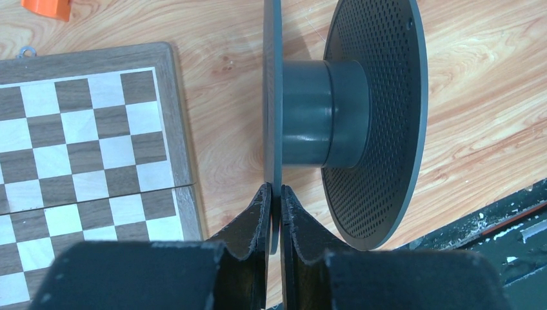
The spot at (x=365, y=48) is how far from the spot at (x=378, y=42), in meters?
0.017m

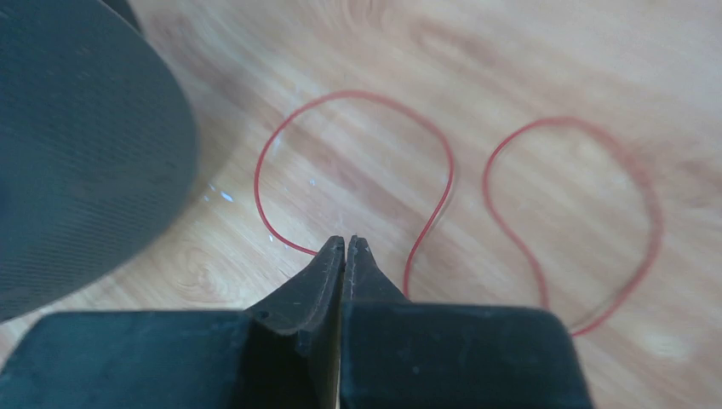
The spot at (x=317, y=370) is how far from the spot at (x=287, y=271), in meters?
0.143m

